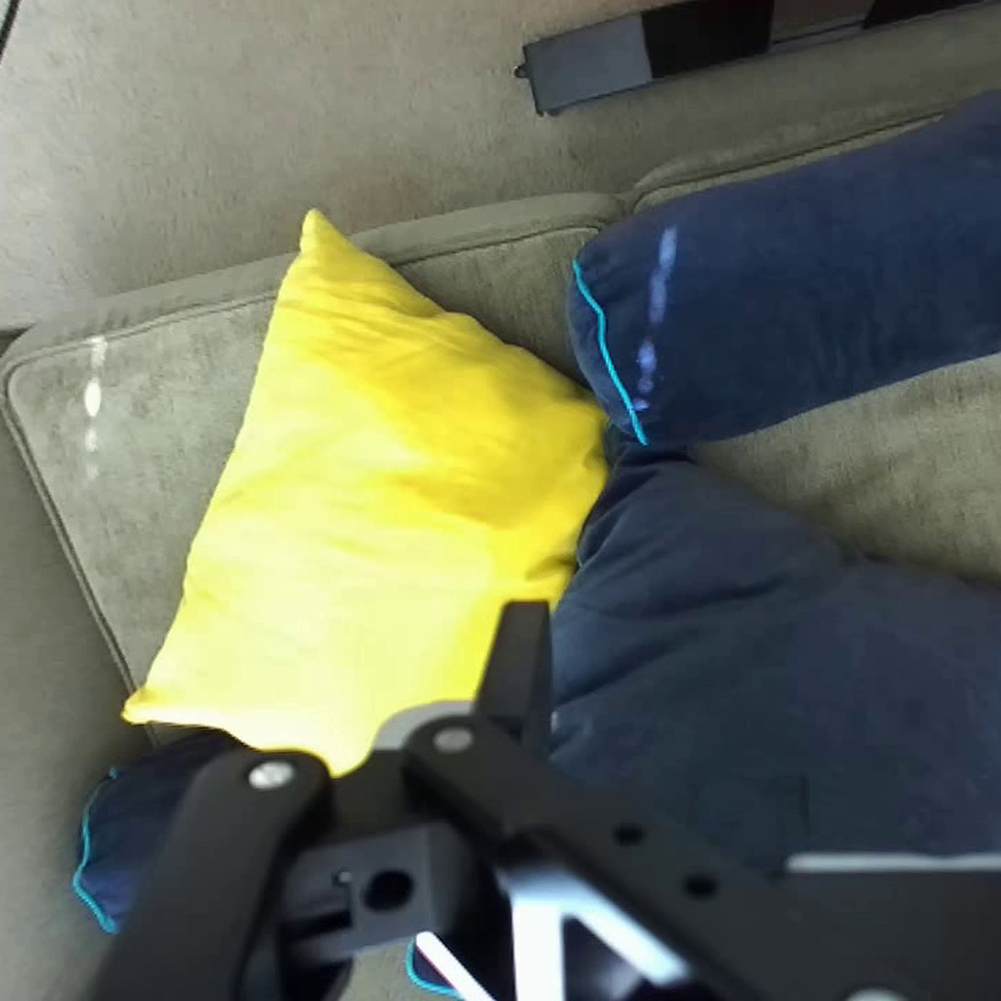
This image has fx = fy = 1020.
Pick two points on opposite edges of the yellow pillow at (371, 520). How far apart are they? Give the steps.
Physical size ≈ 28.7 cm
Edge pixels: (225, 467), (562, 591)
Apparent size = √((562 − 225)² + (591 − 467)²) = 359 px
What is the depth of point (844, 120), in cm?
83.1
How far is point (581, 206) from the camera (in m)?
0.87
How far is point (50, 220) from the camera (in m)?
1.32
